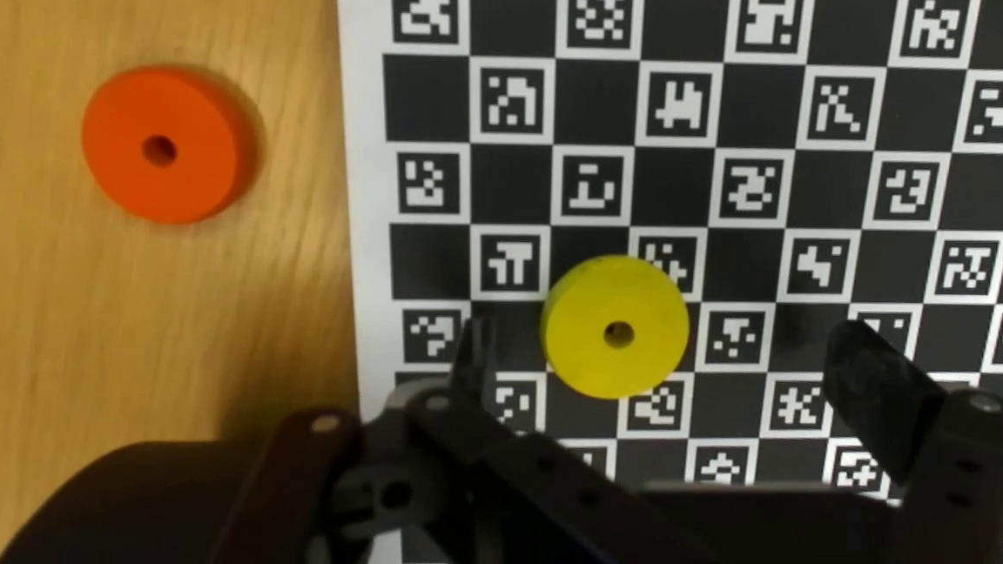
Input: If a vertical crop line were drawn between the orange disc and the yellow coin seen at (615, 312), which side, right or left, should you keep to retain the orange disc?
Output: left
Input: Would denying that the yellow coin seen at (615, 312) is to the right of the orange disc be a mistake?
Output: yes
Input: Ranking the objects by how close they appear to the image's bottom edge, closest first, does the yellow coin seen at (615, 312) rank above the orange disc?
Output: yes
